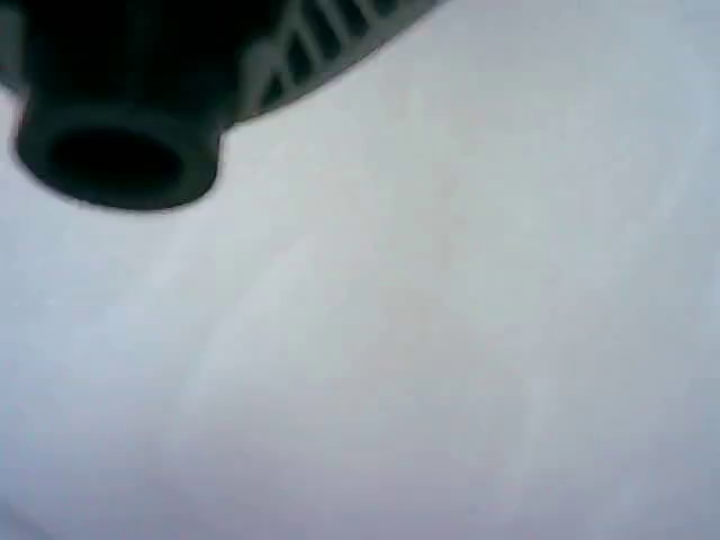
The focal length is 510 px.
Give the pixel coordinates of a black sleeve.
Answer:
(118, 140)

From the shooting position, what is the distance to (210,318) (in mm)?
211

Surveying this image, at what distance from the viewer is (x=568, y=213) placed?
0.20 meters

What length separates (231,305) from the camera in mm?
209

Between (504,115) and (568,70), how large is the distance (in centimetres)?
2.6

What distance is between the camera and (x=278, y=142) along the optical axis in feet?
0.62

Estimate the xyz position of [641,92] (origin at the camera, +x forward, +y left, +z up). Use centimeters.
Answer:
(18.2, -9.6, 6.4)

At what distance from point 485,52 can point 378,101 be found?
41 mm

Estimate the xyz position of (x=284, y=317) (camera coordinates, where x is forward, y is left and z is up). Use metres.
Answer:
(0.211, 0.037, -0.020)

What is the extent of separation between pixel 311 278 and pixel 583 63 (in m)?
0.13

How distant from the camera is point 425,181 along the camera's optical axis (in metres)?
0.19

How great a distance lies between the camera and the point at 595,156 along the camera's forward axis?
0.19 m

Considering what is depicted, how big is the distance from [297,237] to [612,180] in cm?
12.2

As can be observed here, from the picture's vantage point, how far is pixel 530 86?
182mm

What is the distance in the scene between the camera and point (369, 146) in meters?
0.19
